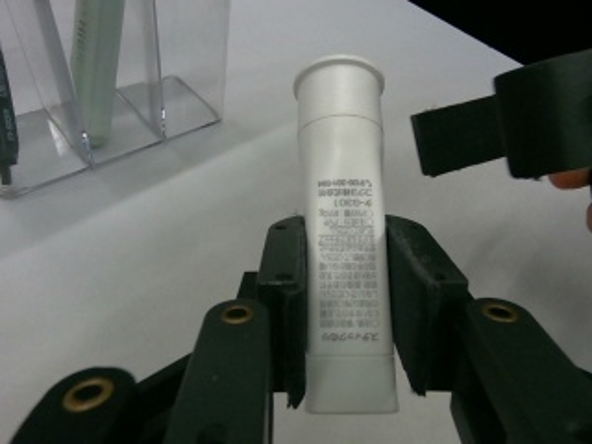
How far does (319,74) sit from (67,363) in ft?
0.446

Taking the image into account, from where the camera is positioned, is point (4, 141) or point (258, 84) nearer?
point (4, 141)

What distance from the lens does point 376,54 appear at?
1.156 feet

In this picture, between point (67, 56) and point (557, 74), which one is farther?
point (67, 56)

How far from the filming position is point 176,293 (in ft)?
0.574

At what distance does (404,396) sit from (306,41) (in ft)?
0.964

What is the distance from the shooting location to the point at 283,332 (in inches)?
2.71

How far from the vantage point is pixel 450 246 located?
0.723 feet

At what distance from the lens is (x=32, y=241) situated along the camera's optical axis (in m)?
0.179

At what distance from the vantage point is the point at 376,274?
0.082 meters

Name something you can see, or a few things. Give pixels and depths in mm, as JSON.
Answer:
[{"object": "white tube", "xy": [345, 250], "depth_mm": 84}]

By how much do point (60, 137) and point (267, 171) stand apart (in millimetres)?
103

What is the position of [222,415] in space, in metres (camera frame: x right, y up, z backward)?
(-0.008, -0.021, -0.044)

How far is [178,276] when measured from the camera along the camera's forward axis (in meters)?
0.180

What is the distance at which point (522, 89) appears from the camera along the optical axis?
84mm

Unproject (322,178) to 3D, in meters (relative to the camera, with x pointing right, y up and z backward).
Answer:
(0.006, 0.010, -0.090)

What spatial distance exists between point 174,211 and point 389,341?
0.151 metres

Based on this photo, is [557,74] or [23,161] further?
[23,161]
